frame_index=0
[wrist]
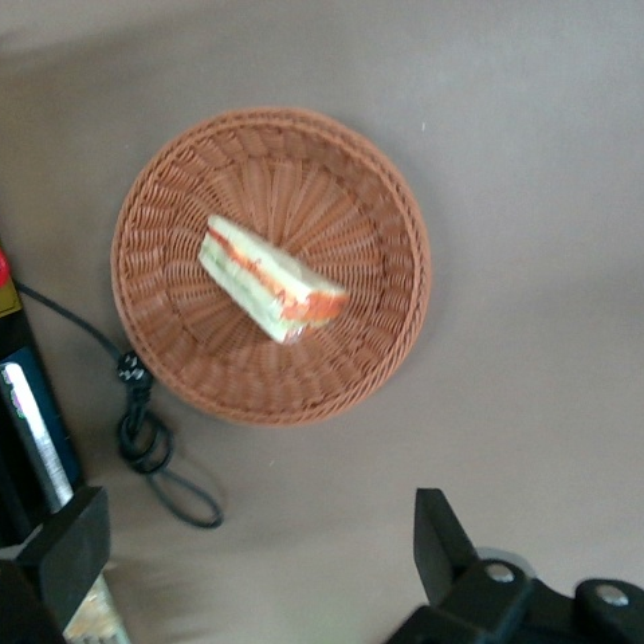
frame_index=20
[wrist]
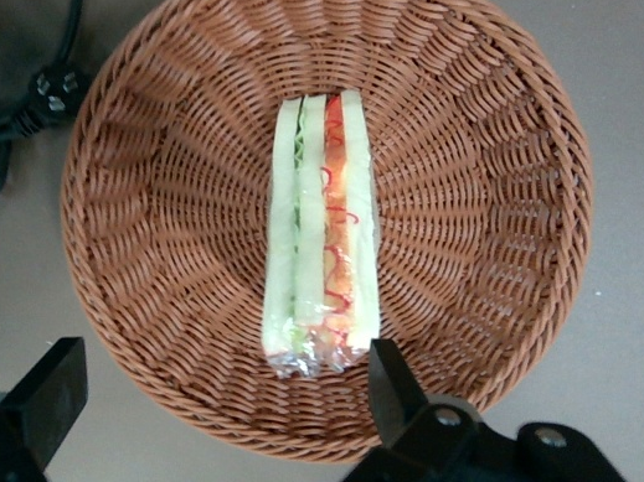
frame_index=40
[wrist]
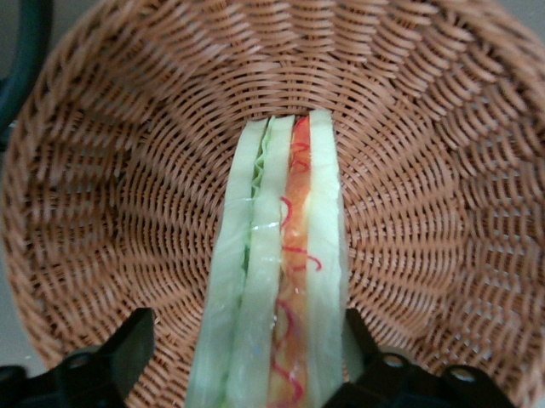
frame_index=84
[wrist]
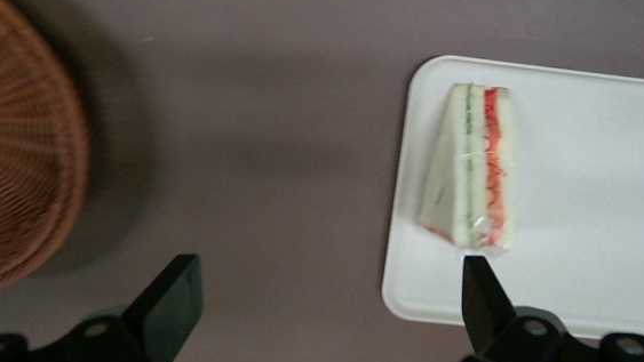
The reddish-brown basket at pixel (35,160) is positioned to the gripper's left.
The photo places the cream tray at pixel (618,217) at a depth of 42.5 cm.
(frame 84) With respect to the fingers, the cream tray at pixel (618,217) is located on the right.
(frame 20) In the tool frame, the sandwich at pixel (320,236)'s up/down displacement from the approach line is 2.0 cm up.
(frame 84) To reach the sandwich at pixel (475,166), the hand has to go right.
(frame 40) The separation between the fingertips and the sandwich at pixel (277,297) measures 5.0 cm.
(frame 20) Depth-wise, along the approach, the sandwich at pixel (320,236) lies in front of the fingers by 6.8 cm.
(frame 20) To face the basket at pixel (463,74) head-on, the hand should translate 12.6 cm to the right and 10.0 cm up.
